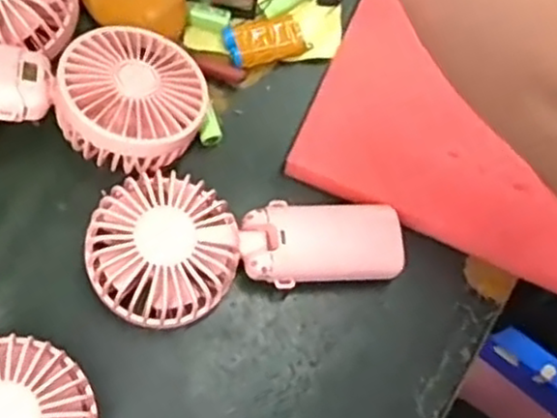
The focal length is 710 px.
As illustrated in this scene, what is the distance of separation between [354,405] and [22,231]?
0.740ft

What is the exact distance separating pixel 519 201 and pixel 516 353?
0.712 feet

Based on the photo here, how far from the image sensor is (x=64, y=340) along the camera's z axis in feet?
1.33

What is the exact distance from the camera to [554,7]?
32.6 centimetres

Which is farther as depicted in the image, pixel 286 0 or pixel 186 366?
pixel 286 0

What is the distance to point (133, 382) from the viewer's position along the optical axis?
405 millimetres

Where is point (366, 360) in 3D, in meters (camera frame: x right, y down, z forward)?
(0.052, 0.091, 0.432)

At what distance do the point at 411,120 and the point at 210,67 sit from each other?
0.446ft

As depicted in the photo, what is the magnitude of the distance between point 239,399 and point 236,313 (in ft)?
0.17

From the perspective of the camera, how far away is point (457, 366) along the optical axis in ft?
1.44

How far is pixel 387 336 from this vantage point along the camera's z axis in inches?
17.25

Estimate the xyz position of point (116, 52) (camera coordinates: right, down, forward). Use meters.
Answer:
(-0.097, -0.093, 0.419)

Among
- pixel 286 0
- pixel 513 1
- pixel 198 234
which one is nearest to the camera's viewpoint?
pixel 513 1

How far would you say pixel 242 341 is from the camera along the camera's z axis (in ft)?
1.40

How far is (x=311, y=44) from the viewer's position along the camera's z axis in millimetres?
493

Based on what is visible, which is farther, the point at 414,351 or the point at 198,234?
the point at 414,351

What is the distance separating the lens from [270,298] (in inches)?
17.16

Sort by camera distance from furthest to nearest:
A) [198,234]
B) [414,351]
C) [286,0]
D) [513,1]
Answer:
[286,0] > [414,351] > [198,234] > [513,1]

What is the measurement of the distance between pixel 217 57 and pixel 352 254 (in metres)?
0.16

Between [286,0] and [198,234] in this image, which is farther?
[286,0]

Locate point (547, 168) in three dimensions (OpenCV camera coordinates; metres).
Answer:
(0.133, -0.020, 0.367)

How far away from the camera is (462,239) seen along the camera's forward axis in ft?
1.53

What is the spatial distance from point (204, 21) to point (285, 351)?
22.4 cm
